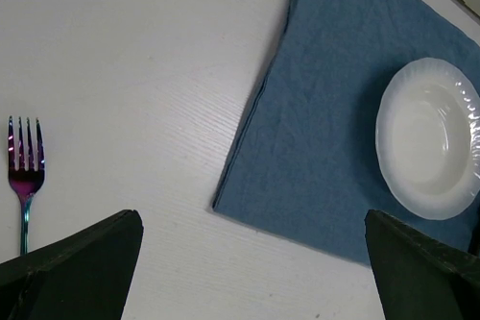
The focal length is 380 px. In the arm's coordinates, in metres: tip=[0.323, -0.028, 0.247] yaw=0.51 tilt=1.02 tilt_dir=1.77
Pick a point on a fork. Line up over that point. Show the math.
Fork: pixel (24, 176)
Going straight down, the gripper lands at: (151, 206)
Offset right in the image ≈ -0.106 m
Offset up in the image ≈ 0.027 m
Image right, in the arm's axes = (cos(yaw), sin(yaw)) = (cos(0.51), sin(0.51)) = (0.873, 0.488)
Image up, in the arm's axes = (-sin(yaw), cos(yaw)) = (-0.488, 0.873)
Move = offset right · image right + offset up · image up = -0.106 · (0.873, 0.488) + 0.027 · (-0.488, 0.873) = (-0.106, -0.028) m
Goal = tip + move = (0.323, -0.028) + (-0.106, -0.028) = (0.217, -0.056) m
Distance to move = √((-0.106)² + (-0.028)²) = 0.110 m
Lined up already (within 0.02 m)? 0.110 ≥ 0.02, so no
